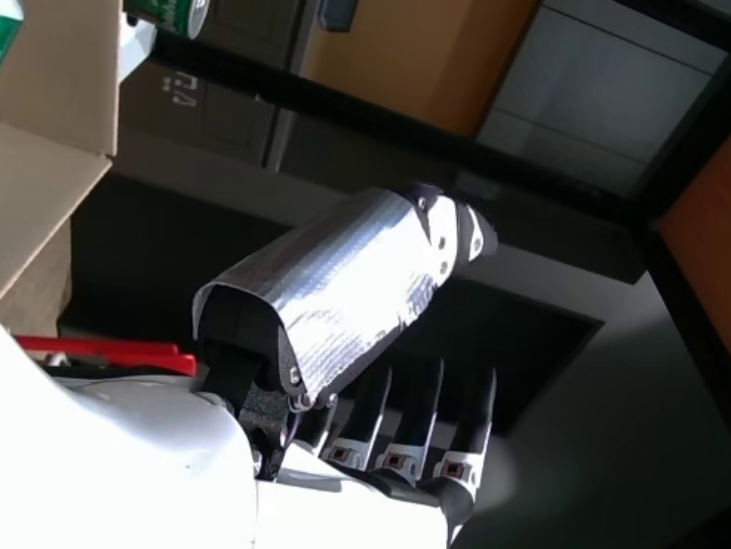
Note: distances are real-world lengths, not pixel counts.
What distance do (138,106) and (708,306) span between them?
2063mm

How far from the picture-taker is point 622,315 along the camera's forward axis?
260.9 cm

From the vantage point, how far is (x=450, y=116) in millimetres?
2417

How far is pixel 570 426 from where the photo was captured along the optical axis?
314.5 cm

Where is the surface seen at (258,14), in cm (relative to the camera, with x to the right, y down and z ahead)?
(-34.1, -83.3, 191.8)

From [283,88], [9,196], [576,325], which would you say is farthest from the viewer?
[576,325]

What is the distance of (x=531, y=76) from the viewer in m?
2.244

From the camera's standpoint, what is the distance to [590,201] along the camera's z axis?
2.913 feet

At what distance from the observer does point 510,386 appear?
9.869 feet

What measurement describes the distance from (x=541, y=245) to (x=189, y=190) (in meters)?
1.502

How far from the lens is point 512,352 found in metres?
2.868

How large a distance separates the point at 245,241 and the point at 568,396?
1822mm

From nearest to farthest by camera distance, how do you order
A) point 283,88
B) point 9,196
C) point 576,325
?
point 9,196 < point 283,88 < point 576,325

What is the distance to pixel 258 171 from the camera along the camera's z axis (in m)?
2.344

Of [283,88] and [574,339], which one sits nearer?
[283,88]

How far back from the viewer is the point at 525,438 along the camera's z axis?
3.249 meters

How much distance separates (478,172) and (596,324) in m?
2.033

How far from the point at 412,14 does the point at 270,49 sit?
0.564 meters

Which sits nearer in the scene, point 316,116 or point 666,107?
point 316,116

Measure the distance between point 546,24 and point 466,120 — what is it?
468 millimetres

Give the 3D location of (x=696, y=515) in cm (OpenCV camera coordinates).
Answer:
(208.3, 151.7, 352.5)

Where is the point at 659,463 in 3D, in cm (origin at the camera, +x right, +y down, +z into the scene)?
(169.6, 109.2, 326.1)

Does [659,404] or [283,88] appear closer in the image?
[283,88]
